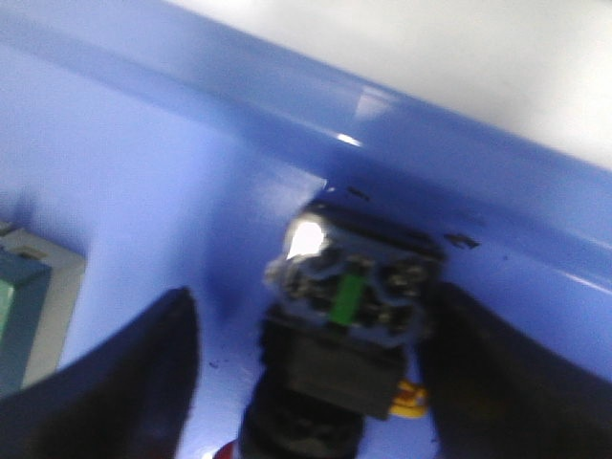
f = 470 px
(1) How far is the blue tray at pixel 143,163 from where the picture was taken? (in mm) No need to be exact.
Solution: Around 138 millimeters.
(2) Depth reading at the button at pixel 349,297? (in mm) No need to be exact.
Solution: Around 104 millimeters.
(3) What is the depth value of the surface at 395,275? (in mm) No need to be exact.
Solution: Around 102 millimeters.
(4) How far off is the surface at 306,17 from the blue tray at pixel 143,163? (in mm) No need to be exact.
Solution: Around 62 millimeters.
(5) What's the additional depth of the surface at 72,102 compared with the surface at 88,429? (in mm) No need to be exact.
Solution: Around 71 millimeters.
(6) Camera distance of the surface at 335,324? (in mm) No need to be exact.
Solution: Around 105 millimeters.
(7) Is the surface at 404,67 in excess of 68 millimeters from the lens? (Y/N)
Solution: Y.
(8) What's the depth of the surface at 593,291 in this frame? (in mm) No need to be exact.
Solution: Around 124 millimeters.
